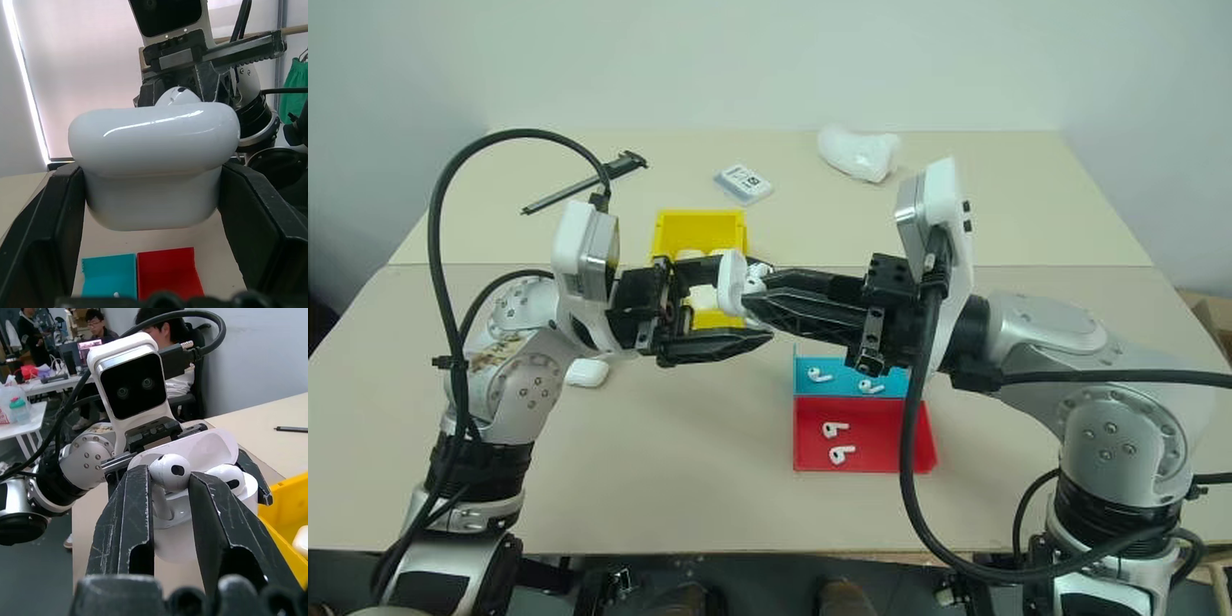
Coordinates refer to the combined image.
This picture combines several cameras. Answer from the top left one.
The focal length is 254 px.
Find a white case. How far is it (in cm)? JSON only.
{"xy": [154, 160], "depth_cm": 7.6}
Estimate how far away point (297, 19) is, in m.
0.921
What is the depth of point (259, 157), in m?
0.307
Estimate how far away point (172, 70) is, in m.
0.144
